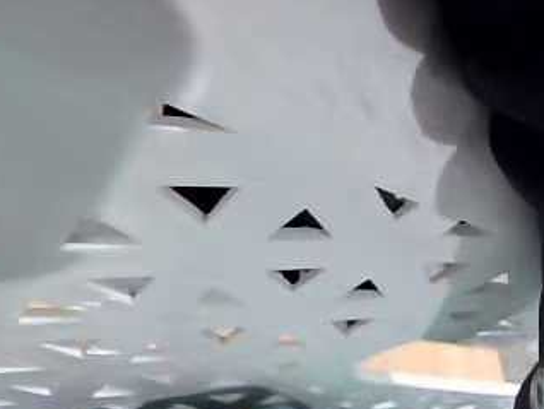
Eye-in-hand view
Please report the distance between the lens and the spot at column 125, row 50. Roughly 2.2 inches.
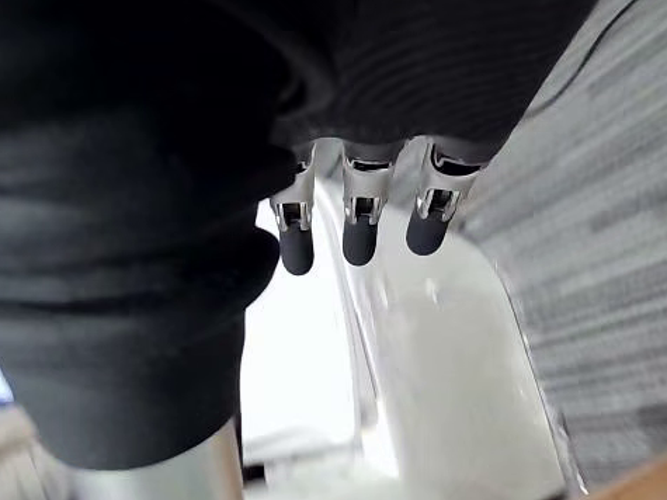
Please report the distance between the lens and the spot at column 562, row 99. Roughly 27.2 inches.
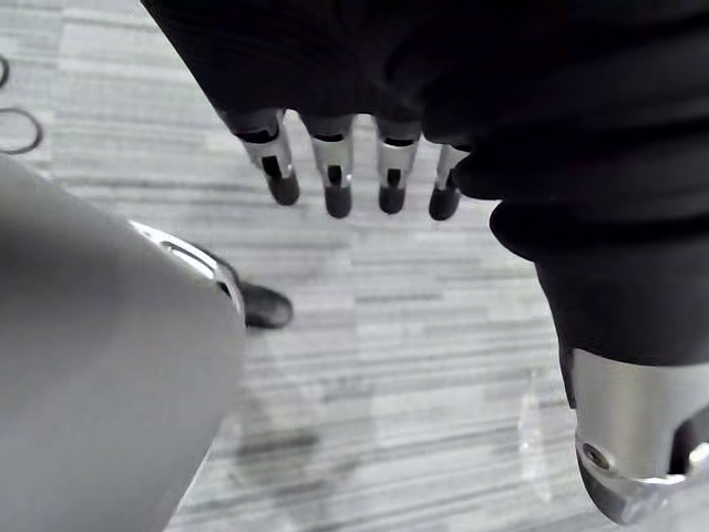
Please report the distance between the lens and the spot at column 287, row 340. Roughly 22.0 inches.
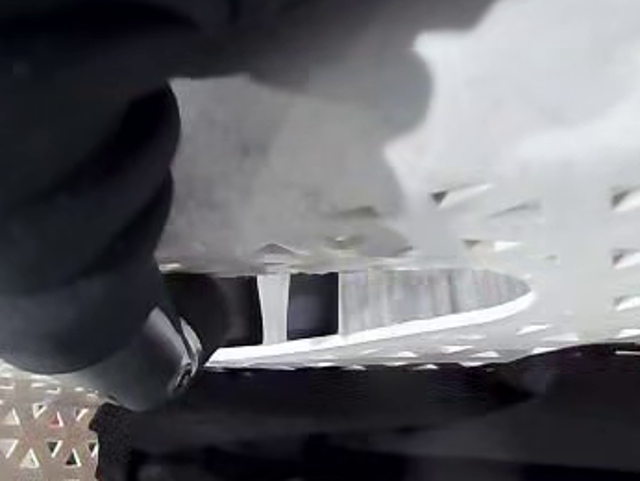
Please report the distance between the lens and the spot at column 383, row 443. Roughly 6.9 inches.
